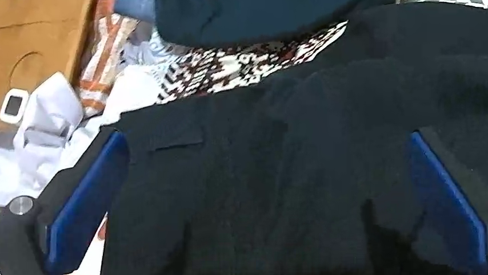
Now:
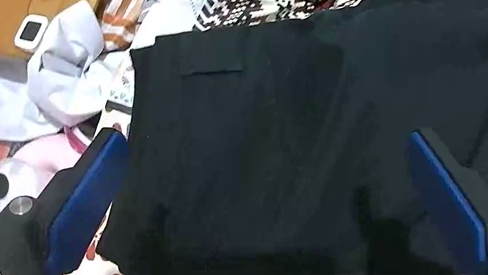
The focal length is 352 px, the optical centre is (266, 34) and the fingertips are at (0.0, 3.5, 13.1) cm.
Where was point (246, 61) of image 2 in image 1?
[205, 133]
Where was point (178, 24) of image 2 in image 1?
[142, 96]
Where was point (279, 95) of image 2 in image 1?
[240, 164]
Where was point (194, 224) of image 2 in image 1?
out of view
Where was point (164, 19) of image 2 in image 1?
[128, 92]
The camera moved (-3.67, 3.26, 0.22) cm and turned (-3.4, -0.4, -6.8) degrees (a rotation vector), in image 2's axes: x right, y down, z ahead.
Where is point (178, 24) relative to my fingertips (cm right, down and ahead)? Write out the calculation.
In image 1: (142, 96)
Lens distortion: too large to triangulate
Depth by eye: about 30.8 cm
Right of the camera = (x - centre x) * depth / focal length = (178 - 266) * 30.8 / 352 = -7.7 cm
Down from the camera = (y - centre y) * depth / focal length = (24 - 34) * 30.8 / 352 = -0.9 cm
Offset = (right, down, depth) - fingertips = (-7.7, -0.9, 30.8) - (0.0, 3.5, 13.1) = (-7.7, -4.4, 17.7) cm
If I closed now, would that point be between the fingertips? no
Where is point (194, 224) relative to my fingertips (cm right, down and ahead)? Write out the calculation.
In image 1: out of view, so can't triangulate
Depth by eye: about 17.7 cm
Right of the camera: about -4.1 cm
Down from the camera: about 10.9 cm
Offset = (right, down, depth) - fingertips = (-4.1, 10.9, 17.7) - (0.0, 3.5, 13.1) = (-4.1, 7.4, 4.6) cm
If I closed now, would that point be between the fingertips? no
